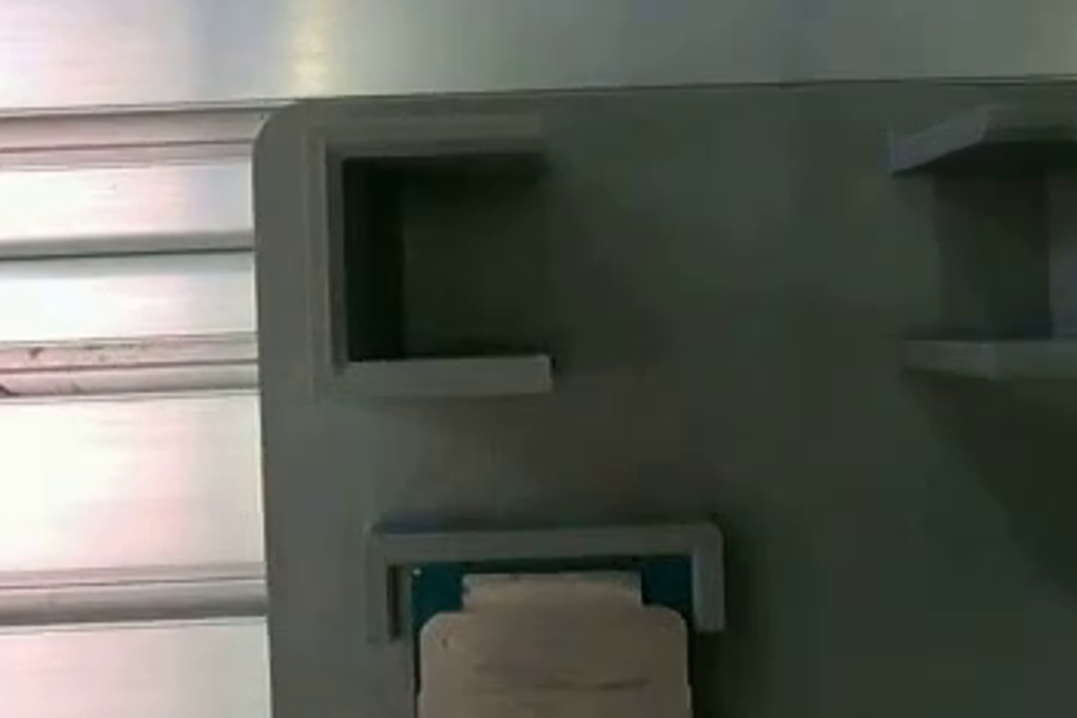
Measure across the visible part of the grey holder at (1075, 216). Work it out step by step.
Actual span ≈ 3.7 cm
Edges: (1049, 109), (1058, 376)
Span in pixels = √((1058 − 1049)² + (376 − 109)²) = 267 px
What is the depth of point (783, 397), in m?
0.206
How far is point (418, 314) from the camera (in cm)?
20.4
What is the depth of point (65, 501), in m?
0.210
